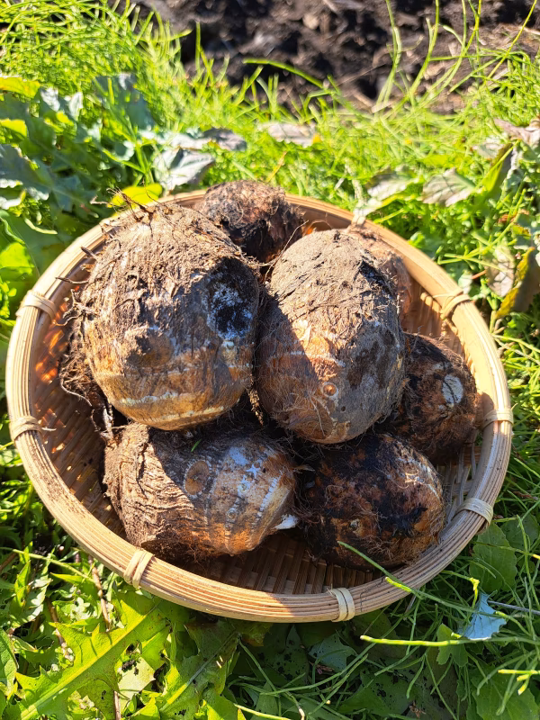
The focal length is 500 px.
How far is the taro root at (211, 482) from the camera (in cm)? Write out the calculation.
Endpoints: (103, 482), (296, 482)
Actual size ~ 10.2 cm
Apparent size = 296 - 103 = 193 px
Depth = focal length * actual size / apparent size = 500 * 10.2 / 193 = 26.4 cm
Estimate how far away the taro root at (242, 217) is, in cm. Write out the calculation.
Endpoints: (211, 186), (282, 250)
Actual size ~ 6.8 cm
Apparent size = sqrt((282 - 211)**2 + (250 - 186)**2) = 96 px
Depth = focal length * actual size / apparent size = 500 * 6.8 / 96 = 35.4 cm
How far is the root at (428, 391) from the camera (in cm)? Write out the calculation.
Endpoints: (450, 348), (422, 453)
Actual size ~ 7.1 cm
Apparent size = sqrt((450 - 422)**2 + (453 - 348)**2) = 109 px
Depth = focal length * actual size / apparent size = 500 * 7.1 / 109 = 32.6 cm
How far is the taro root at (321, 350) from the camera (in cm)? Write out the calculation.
Endpoints: (329, 229), (329, 444)
Actual size ~ 12.3 cm
Apparent size = 444 - 229 = 215 px
Depth = focal length * actual size / apparent size = 500 * 12.3 / 215 = 28.6 cm
